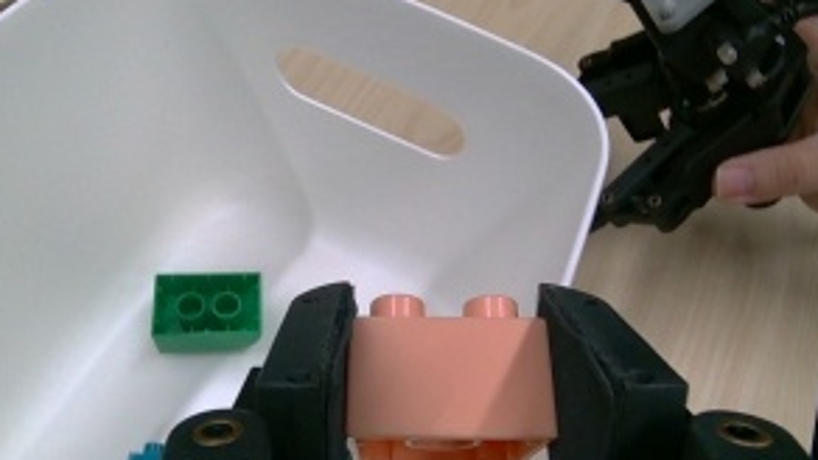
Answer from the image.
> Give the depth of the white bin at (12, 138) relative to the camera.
approximately 202 millimetres
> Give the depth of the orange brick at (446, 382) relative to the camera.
approximately 96 millimetres
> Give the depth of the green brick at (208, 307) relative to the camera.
approximately 282 millimetres
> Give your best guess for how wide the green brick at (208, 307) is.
approximately 46 millimetres
